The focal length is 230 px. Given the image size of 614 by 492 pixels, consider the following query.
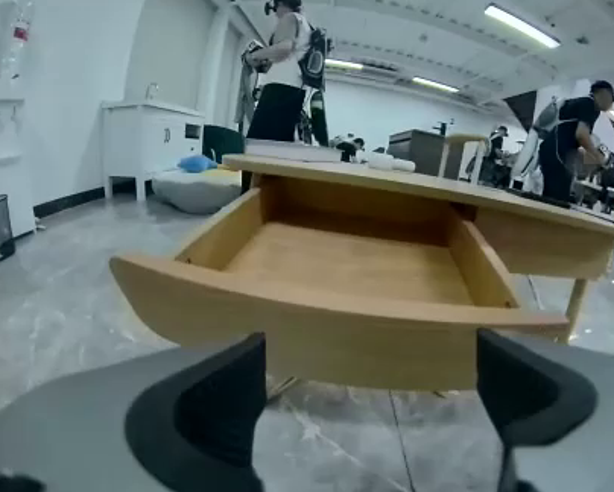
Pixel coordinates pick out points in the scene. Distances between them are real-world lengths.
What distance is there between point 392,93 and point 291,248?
5899mm

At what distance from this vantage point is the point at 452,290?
0.254 meters

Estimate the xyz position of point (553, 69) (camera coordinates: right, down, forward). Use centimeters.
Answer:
(421.0, -324.6, 180.4)

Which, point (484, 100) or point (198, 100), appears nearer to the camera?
point (198, 100)

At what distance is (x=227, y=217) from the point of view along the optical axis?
0.281m

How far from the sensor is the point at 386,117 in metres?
4.807

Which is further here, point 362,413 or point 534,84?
point 534,84

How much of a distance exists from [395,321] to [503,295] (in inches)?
5.38

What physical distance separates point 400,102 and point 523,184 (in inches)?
137.58

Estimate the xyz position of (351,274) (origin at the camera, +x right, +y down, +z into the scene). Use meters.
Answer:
(0.056, 0.037, 0.292)

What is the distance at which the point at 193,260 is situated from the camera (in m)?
0.234

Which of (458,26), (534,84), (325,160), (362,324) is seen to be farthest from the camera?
(534,84)

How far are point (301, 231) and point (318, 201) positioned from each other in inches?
3.65

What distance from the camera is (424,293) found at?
255mm

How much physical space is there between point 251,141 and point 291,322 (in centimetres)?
49.3

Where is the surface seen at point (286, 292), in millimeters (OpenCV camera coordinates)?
(-14, 30, 154)

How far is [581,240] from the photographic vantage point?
241 mm

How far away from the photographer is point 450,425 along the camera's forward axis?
0.344 m

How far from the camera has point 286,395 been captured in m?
0.460

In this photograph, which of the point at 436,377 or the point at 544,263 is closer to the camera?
the point at 436,377

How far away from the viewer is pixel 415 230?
395 millimetres

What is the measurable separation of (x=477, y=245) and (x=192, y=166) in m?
2.176

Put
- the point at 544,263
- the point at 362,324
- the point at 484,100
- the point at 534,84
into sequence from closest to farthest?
the point at 362,324 < the point at 544,263 < the point at 534,84 < the point at 484,100
